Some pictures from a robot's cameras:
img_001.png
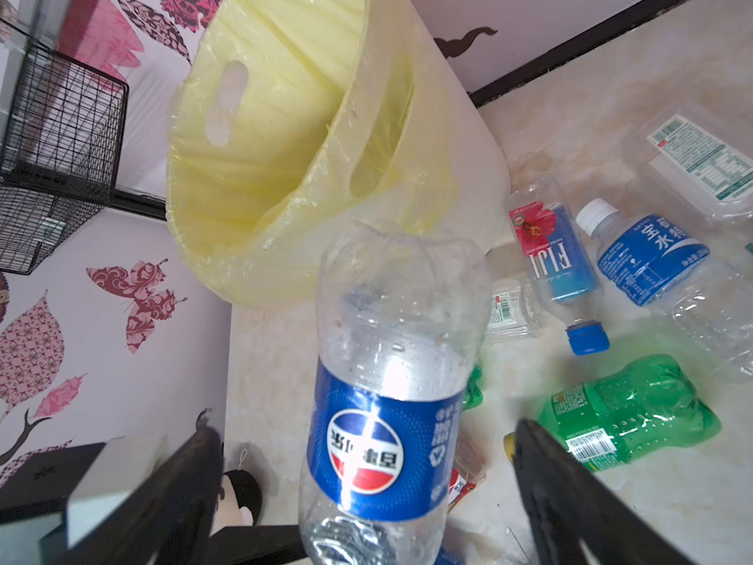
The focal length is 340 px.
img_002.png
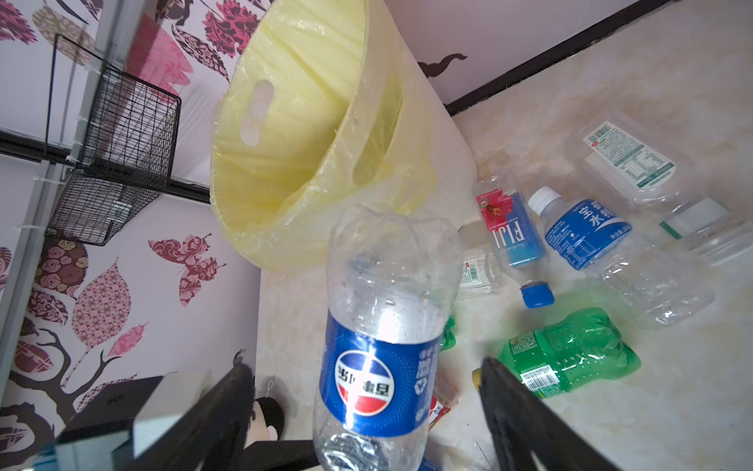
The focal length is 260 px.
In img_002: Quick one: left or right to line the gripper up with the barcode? right
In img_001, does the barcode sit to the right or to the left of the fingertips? right
